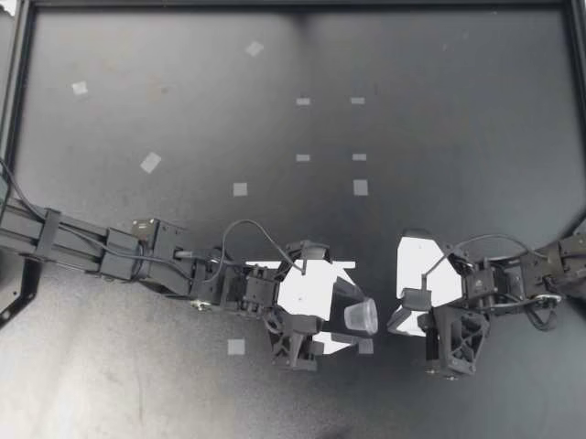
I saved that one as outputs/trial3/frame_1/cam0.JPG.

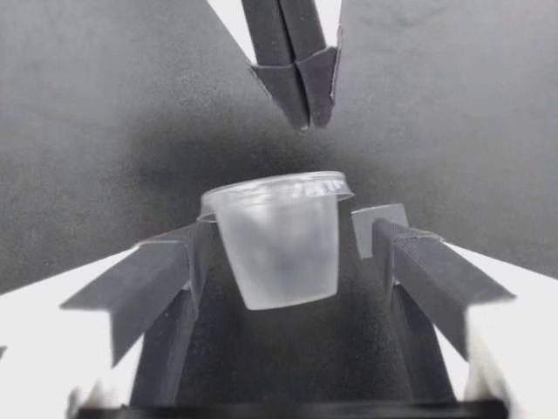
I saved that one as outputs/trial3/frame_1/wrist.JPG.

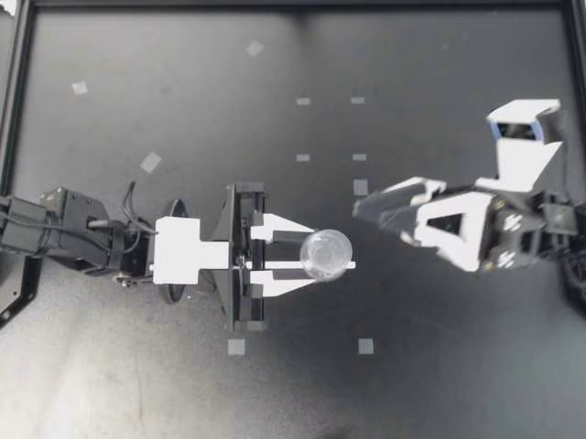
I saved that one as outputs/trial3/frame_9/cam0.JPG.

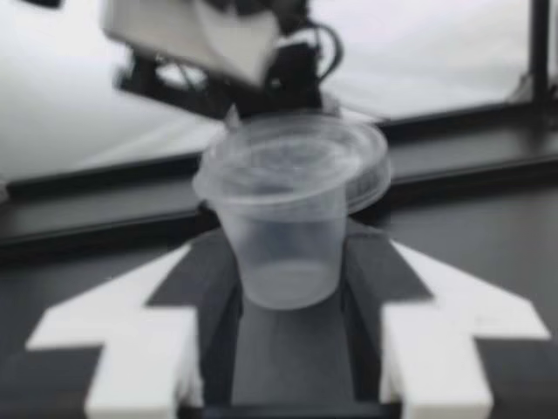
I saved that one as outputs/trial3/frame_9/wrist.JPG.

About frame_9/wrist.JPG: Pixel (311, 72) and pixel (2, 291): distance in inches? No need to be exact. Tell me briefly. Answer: It comes to 14 in.
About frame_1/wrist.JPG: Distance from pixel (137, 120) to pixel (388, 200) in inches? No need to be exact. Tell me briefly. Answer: I get 4 in.
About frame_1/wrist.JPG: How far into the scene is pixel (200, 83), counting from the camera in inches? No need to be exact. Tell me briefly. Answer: Pixel (200, 83) sits about 8 in away.
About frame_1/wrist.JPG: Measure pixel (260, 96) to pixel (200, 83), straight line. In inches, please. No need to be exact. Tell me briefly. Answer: Roughly 1 in in a straight line.
